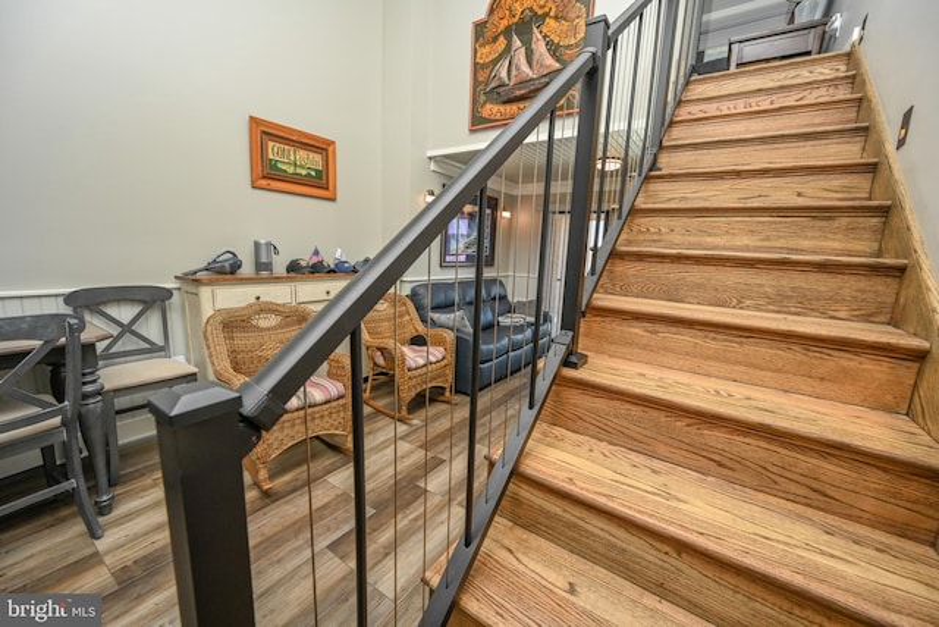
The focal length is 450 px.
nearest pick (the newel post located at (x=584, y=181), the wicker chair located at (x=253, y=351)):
newel post
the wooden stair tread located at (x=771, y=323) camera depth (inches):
48.9
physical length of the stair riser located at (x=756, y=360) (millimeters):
925
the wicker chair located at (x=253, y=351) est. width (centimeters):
57.5
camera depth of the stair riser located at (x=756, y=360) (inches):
49.4
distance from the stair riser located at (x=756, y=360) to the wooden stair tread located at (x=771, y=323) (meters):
0.109
